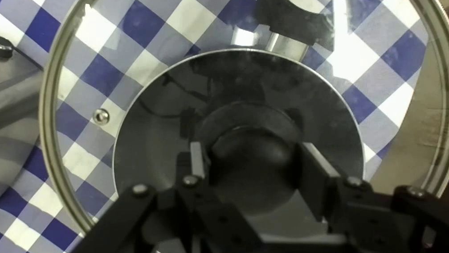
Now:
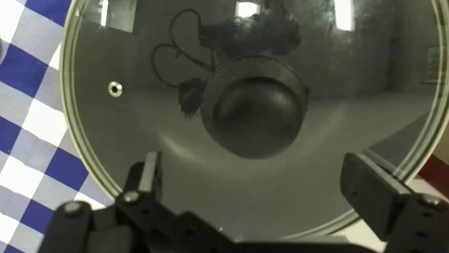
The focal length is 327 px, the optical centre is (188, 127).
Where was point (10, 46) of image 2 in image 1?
[63, 104]
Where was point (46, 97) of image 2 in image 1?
[83, 143]
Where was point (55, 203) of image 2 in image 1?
[72, 224]
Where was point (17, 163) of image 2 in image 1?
[48, 189]
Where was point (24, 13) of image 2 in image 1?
[79, 83]
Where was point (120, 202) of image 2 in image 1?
on the gripper
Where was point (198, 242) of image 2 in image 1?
on the gripper
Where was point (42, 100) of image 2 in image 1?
[79, 145]
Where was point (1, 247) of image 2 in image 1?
out of view
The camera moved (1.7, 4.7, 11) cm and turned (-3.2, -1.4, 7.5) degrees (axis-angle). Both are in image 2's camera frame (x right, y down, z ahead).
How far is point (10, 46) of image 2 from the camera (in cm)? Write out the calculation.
Match in image 1: (63, 104)
Lens distortion: small
Without the rotation = (63, 104) rotated by (3.2, 1.4, -7.5) degrees = (68, 102)
Parallax in x = 68 - 10 = 58 px
Pixels from centre = 68 - 188 = -120 px
Depth = (focal length * move right - pixels from centre * move ahead) / parallax = (327 * 1.7 - (-120) * 11) / 58 = (555.9 - (-1320)) / 58 = 1875.9 / 58 = 32.3 cm
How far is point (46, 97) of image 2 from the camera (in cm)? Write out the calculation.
Match in image 1: (83, 143)
Lens distortion: small
Without the rotation = (83, 143) rotated by (3.2, 1.4, -7.5) degrees = (94, 138)
Parallax in x = 94 - 46 = 48 px
Pixels from centre = 94 - 188 = -94 px
Depth = (focal length * move right - pixels from centre * move ahead) / parallax = (327 * 1.7 - (-94) * 11) / 48 = (555.9 - (-1034)) / 48 = 1589.9 / 48 = 33.1 cm
